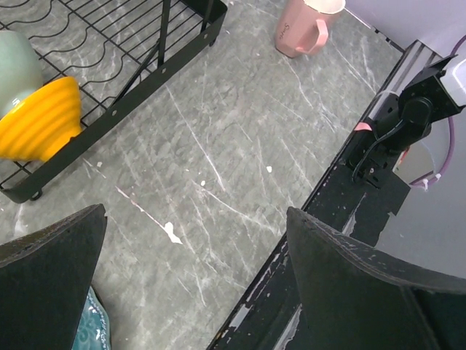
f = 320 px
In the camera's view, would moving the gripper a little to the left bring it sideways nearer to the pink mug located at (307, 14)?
No
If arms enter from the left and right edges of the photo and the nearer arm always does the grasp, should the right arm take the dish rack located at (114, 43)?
No
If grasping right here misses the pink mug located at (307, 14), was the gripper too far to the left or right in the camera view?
Left
